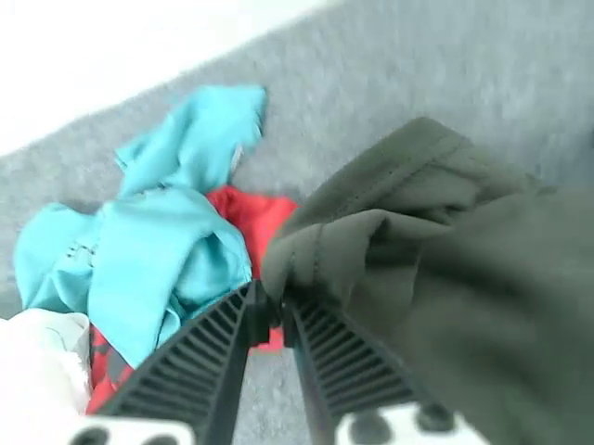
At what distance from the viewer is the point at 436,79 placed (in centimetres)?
35.8

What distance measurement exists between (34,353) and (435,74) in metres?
0.372

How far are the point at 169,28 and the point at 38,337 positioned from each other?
269mm

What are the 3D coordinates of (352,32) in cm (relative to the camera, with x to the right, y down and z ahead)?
(5.2, -17.5, 38.3)

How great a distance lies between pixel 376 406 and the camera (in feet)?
0.268

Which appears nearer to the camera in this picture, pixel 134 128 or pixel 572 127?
pixel 572 127

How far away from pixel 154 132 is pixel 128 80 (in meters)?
0.073

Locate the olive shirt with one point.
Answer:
(437, 241)

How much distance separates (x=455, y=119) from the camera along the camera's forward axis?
347 mm

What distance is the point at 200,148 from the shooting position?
34.7cm

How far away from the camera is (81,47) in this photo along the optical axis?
0.351m

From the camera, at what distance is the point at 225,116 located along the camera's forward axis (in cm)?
35.4

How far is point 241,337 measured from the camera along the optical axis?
0.363 feet

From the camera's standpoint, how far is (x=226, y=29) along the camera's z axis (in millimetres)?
385

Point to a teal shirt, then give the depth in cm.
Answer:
(158, 241), 26.4 cm

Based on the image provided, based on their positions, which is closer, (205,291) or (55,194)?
(205,291)

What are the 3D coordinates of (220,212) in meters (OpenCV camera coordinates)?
(-0.059, -0.009, 0.331)

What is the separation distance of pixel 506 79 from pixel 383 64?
10.1 centimetres

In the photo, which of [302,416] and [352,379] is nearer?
[352,379]
